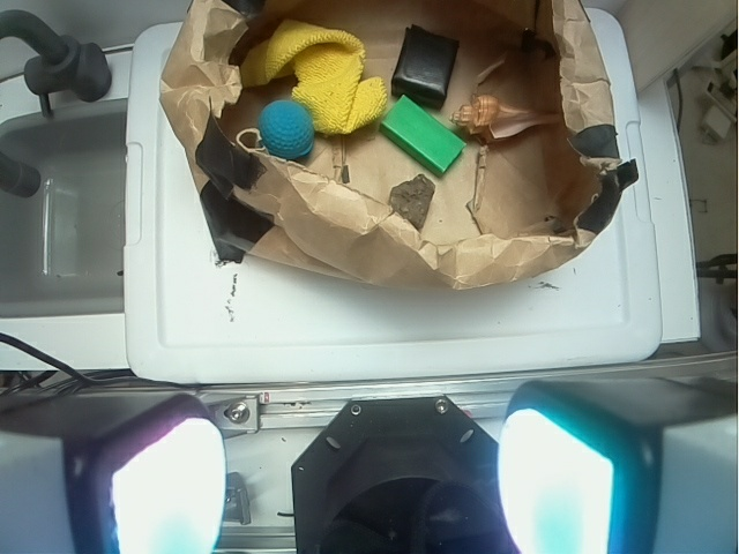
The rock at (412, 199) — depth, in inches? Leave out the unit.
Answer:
10.8
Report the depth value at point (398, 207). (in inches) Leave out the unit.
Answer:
10.8
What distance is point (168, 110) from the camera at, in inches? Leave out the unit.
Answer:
8.4
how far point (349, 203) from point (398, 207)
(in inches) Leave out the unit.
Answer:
3.8
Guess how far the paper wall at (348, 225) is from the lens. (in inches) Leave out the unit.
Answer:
7.4
